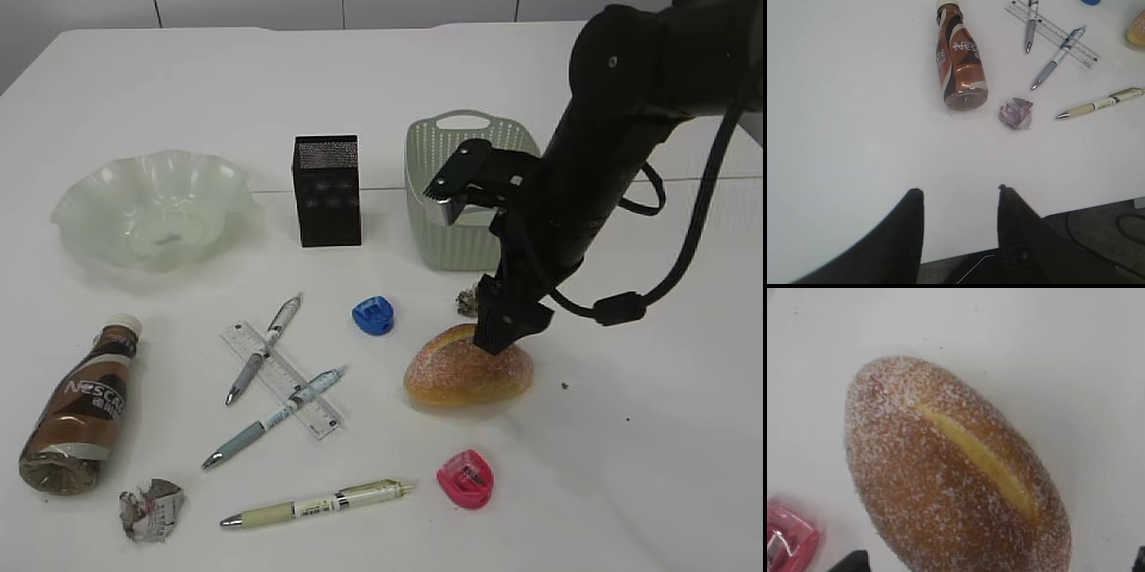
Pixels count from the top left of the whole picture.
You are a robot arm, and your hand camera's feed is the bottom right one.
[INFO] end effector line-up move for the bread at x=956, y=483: Left by 14 mm, then up by 10 mm
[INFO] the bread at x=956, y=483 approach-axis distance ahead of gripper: 28 mm
